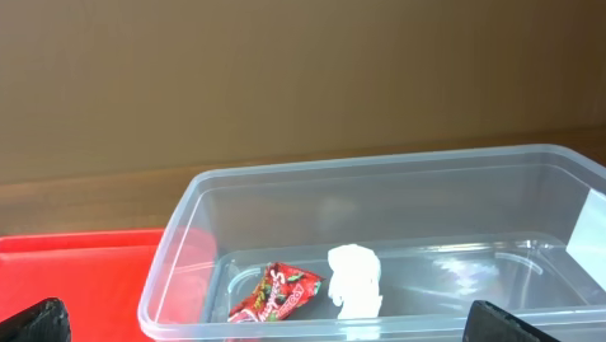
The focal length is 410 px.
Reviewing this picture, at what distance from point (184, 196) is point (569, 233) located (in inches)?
12.39

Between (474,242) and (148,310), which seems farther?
(474,242)

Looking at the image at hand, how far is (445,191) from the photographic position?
382 millimetres

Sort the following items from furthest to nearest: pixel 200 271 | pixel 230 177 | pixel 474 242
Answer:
pixel 474 242 → pixel 230 177 → pixel 200 271

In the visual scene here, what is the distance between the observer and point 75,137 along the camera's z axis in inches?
23.46

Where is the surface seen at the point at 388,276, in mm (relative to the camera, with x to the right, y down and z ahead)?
(75, 94, 376)

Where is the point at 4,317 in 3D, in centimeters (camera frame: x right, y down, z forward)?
(-27.0, 13.3, 34.8)

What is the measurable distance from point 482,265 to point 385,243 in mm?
85

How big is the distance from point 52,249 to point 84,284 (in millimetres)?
88

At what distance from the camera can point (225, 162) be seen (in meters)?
0.630

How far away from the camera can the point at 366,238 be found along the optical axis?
408 mm

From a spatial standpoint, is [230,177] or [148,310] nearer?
[148,310]

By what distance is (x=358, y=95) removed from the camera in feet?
2.004

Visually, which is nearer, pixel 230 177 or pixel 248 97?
pixel 230 177

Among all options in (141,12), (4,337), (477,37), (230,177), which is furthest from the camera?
(477,37)

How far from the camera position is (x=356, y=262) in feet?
1.111

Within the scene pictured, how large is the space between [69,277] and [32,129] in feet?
1.014

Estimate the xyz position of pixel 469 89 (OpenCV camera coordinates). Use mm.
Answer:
(241, -118, 621)

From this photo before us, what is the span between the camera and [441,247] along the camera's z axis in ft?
1.326

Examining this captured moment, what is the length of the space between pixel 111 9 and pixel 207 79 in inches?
6.11

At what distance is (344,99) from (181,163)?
26.9 cm

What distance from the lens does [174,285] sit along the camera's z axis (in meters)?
0.254

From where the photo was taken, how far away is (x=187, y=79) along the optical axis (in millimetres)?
575
